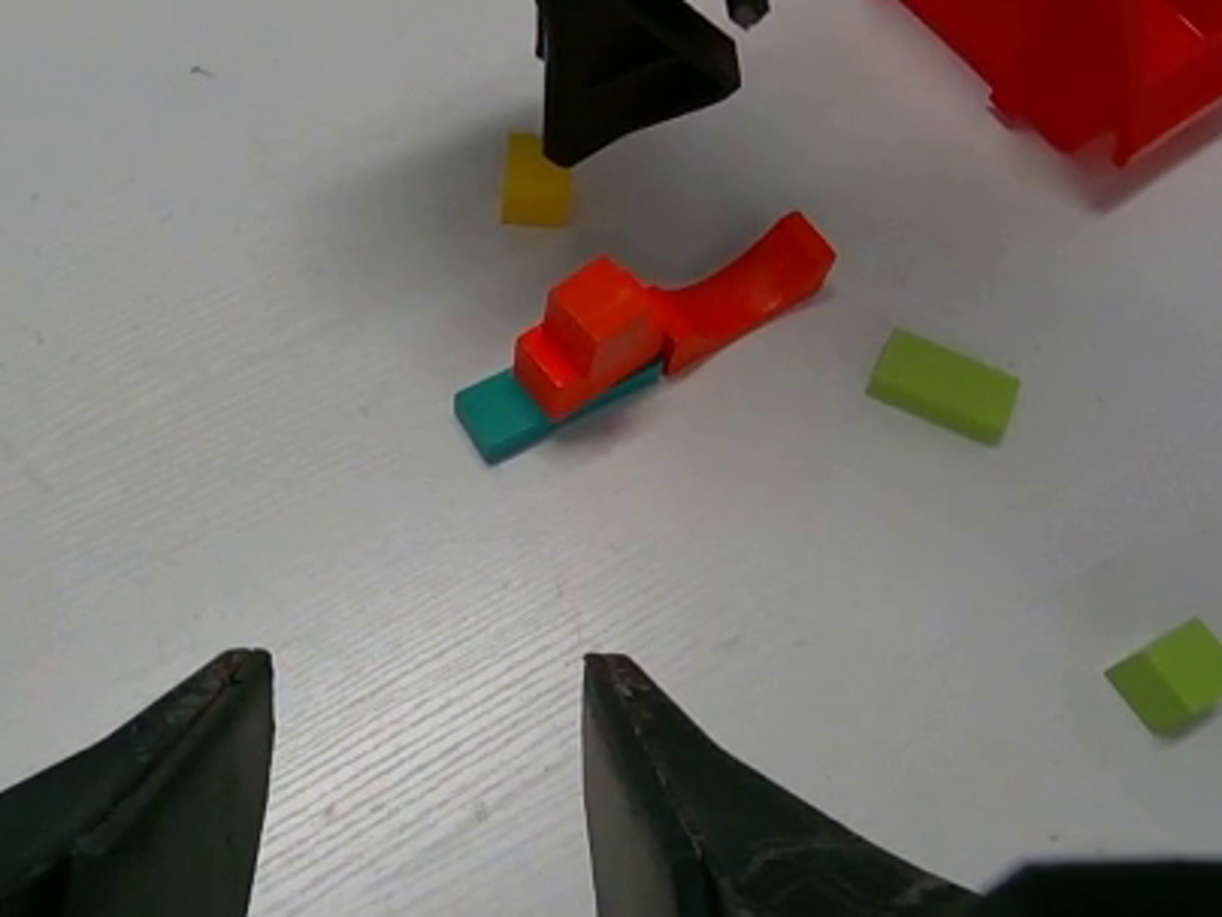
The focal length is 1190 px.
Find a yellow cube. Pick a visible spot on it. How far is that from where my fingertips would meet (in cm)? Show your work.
Where the fingertips would meet: at (421, 678), depth: about 14.9 cm
Yellow cube: at (536, 192), depth: about 45.6 cm
Forward = object depth - fingertip depth = 45.6 - 14.9 = 30.7 cm
Right of the fingertips: about 3.3 cm
Down from the fingertips: about -15.2 cm
Total distance = sqrt(forward^2 + right^2 + down^2) = sqrt(30.7^2 + 3.3^2 + (-15.2)^2) = 34.4 cm
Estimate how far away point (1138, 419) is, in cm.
44.6
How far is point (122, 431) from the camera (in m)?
0.434
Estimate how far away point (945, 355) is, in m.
0.439
